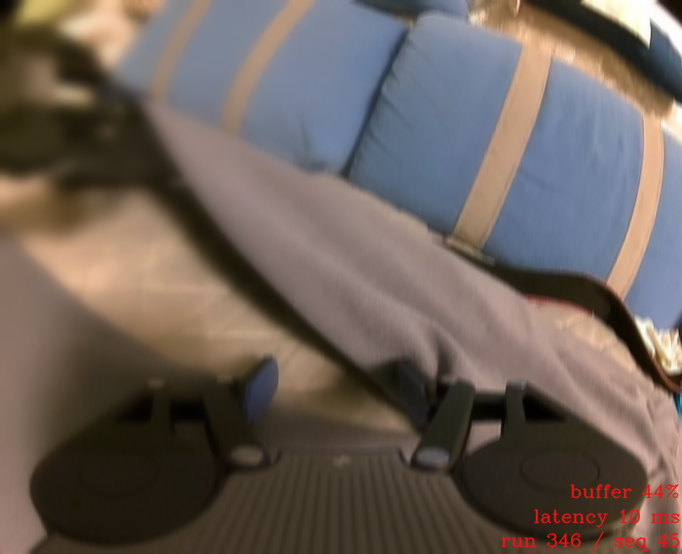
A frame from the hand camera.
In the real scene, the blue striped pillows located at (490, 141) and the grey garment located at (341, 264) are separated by 0.296 meters, point to point.
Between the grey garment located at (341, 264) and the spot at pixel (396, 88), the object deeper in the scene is the spot at pixel (396, 88).
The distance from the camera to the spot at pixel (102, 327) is 0.140 meters.
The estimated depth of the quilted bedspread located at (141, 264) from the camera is 0.203 meters.
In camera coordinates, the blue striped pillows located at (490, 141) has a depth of 0.324 meters.
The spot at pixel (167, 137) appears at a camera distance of 0.175 meters.
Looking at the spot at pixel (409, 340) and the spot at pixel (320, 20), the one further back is the spot at pixel (320, 20).
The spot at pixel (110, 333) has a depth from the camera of 0.139 meters.
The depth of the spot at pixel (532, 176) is 0.313 meters.
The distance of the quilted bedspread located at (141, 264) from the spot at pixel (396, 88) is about 0.367 meters.
